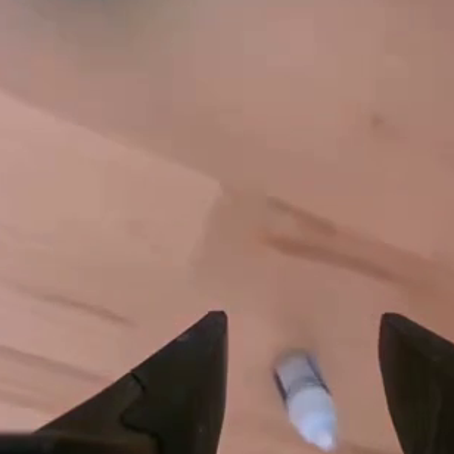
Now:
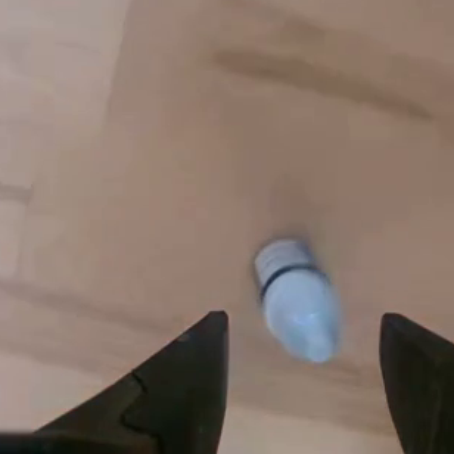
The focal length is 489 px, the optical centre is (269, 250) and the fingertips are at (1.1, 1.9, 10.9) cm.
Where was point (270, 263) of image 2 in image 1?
[288, 371]
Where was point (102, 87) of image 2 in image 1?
[190, 255]
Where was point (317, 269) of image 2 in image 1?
[320, 377]
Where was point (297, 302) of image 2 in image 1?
[310, 408]
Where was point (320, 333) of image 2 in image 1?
[326, 432]
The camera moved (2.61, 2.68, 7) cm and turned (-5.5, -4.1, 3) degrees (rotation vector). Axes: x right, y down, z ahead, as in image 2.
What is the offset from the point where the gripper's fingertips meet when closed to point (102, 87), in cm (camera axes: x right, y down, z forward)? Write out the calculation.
In image 1: (190, 255)
Lens distortion: small
Without the rotation = (190, 255) rotated by (5.5, 4.1, -3) degrees = (225, 211)
Disparity in y = 211 - 87 = 124 px
Pixels from centre = 211 - 250 = -39 px
Depth = (focal length · move down - pixels from centre · move ahead) / disparity = (489 · 2.68 - (-39) · 7) / 124 = (1310.52 - (-273)) / 124 = 1583.52 / 124 = 12.8 cm
Right of the camera = (x - centre x) · depth / focal length = (102 - 269) · 12.8 / 489 = -4.4 cm
Down from the camera = (y - centre y) · depth / focal length = (87 - 250) · 12.8 / 489 = -4.3 cm
From the fingertips = (right, down, depth) - fingertips = (-4.4, -4.3, 12.8) - (1.1, 1.9, 10.9) = (-5.5, -6.2, 1.9) cm
Between the fingers? no
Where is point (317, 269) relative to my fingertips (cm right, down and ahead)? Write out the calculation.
In image 1: (320, 377)
Lens distortion: small
Without the rotation = (320, 377) rotated by (5.5, 4.1, -3) degrees = (360, 325)
Disparity in y = 325 - 269 = 56 px
Pixels from centre = 325 - 250 = 75 px
Depth = (focal length · move down - pixels from centre · move ahead) / disparity = (489 · 2.68 - 75 · 7) / 56 = (1310.52 - 525) / 56 = 785.52 / 56 = 14.0 cm
Right of the camera = (x - centre x) · depth / focal length = (317 - 269) · 14.0 / 489 = 1.4 cm
Down from the camera = (y - centre y) · depth / focal length = (269 - 250) · 14.0 / 489 = 0.5 cm
From the fingertips = (right, down, depth) - fingertips = (1.4, 0.5, 14.0) - (1.1, 1.9, 10.9) = (0.3, -1.4, 3.1) cm
Between the fingers? no
